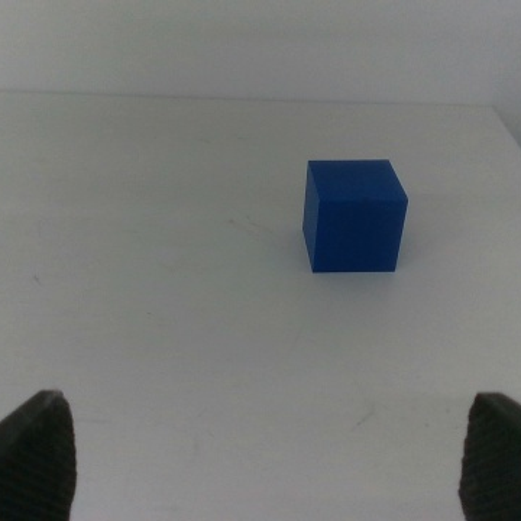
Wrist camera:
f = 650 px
For the fingers to line up with the blue cube, the hand should shift 0.062 m to the right.
